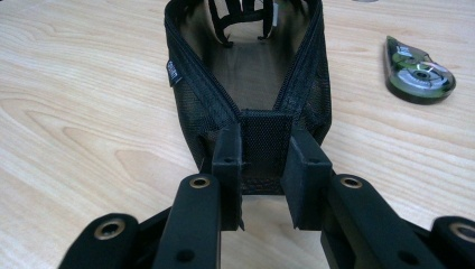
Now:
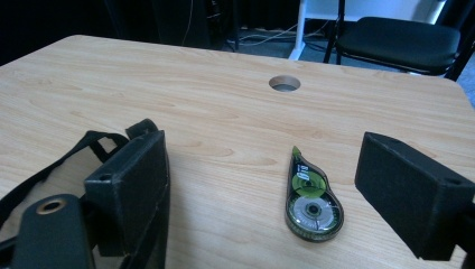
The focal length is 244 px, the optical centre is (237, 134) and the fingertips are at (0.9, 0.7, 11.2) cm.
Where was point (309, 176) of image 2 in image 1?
[411, 54]
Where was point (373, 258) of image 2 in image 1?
out of view
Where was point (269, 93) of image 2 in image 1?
[347, 3]
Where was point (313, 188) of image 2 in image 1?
[417, 61]
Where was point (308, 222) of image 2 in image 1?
[420, 81]
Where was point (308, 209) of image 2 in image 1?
[416, 74]
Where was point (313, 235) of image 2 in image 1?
[425, 92]
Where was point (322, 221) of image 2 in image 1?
[434, 81]
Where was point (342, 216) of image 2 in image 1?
[454, 80]
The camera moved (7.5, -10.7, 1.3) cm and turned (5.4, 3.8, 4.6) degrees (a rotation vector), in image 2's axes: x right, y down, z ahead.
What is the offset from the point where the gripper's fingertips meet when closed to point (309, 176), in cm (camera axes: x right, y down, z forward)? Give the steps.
Same point in image 1: (411, 54)
Lens distortion: small
Corrected for the turn = (411, 54) rotated by (-5.4, -3.8, -4.6) degrees = (378, 70)
Shift in y = 70 − 176 = -106 px
Pixels from centre = 70 − 134 = -64 px
Depth = (focal length × move down − pixels from centre × move ahead) ÷ shift = (244 × (-10.7) − (-64) × 1.3) ÷ (-106) = (-2610.8 − (-83.2)) ÷ (-106) = -2527.6 ÷ (-106) = 23.8 cm
Right of the camera = (x − centre x) × depth ÷ focal length = (309 − 237) × 23.8 ÷ 244 = 7.0 cm
Down from the camera = (y − centre y) × depth ÷ focal length = (176 − 134) × 23.8 ÷ 244 = 4.1 cm
From the fingertips = (right, down, depth) − fingertips = (7.0, 4.1, 23.8) − (0.9, 0.7, 11.2) = (6.1, 3.4, 12.6) cm
Between the fingers? no
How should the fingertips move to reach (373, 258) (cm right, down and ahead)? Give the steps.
Same point in image 1: out of view, so can't triangulate
Depth by eye ≈ 19.1 cm
Right of the camera ≈ 10.8 cm
Down from the camera ≈ 9.8 cm
From the fingertips = (right, down, depth) − fingertips = (10.8, 9.8, 19.1) − (0.9, 0.7, 11.2) = (9.9, 9.1, 7.9) cm
Between the fingers? no
